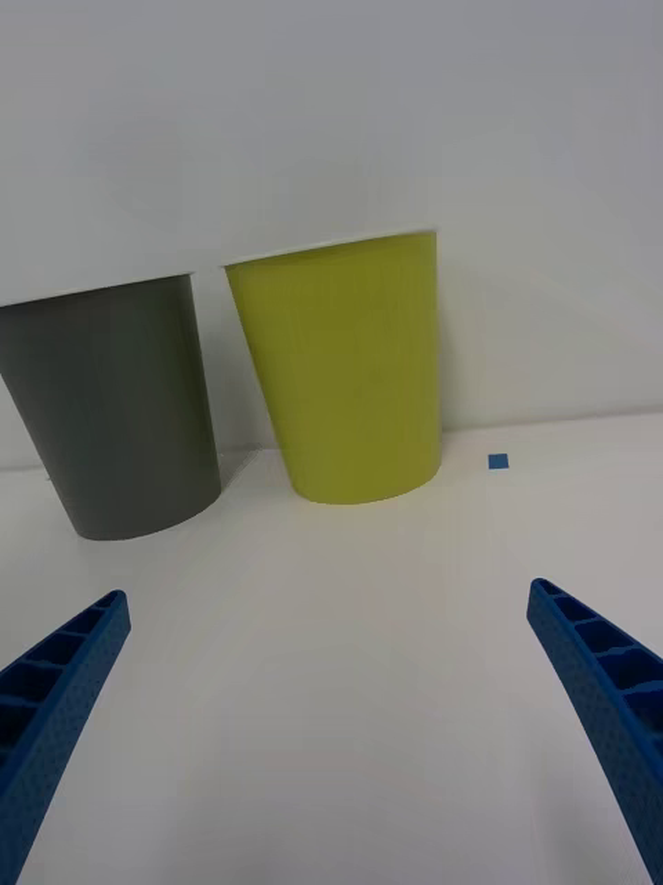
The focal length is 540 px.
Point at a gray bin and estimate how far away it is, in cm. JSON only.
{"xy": [118, 404], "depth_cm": 46.9}
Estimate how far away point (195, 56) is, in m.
0.548
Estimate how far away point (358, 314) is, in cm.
43.7
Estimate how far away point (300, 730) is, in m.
0.272
